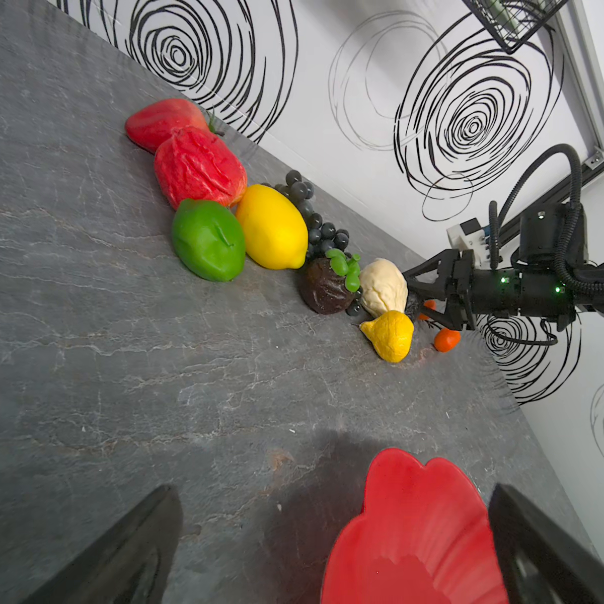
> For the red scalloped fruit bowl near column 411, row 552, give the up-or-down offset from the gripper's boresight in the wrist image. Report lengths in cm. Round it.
21 cm down.
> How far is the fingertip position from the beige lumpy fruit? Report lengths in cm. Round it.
35 cm.
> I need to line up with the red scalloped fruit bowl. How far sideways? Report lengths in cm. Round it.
6 cm to the right.
